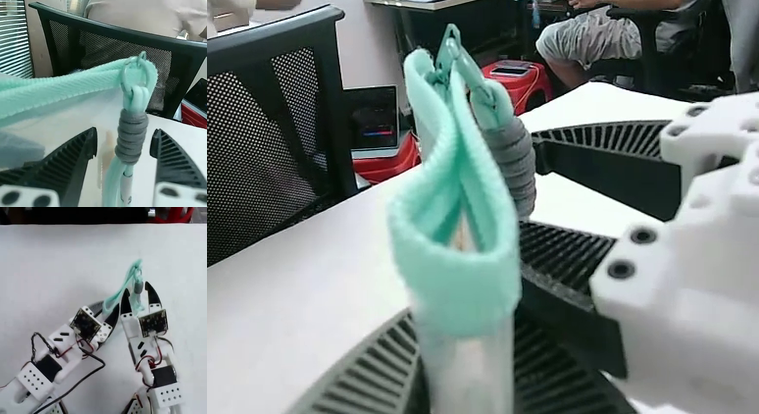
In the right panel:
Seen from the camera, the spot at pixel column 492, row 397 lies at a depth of 3.6 in.
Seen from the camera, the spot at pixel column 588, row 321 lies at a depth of 4.0 in.
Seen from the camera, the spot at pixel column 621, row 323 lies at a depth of 3.7 in.
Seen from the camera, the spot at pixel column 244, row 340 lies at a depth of 13.0 in.
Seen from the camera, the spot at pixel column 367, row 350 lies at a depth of 3.9 in.
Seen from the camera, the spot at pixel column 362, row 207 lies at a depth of 17.7 in.
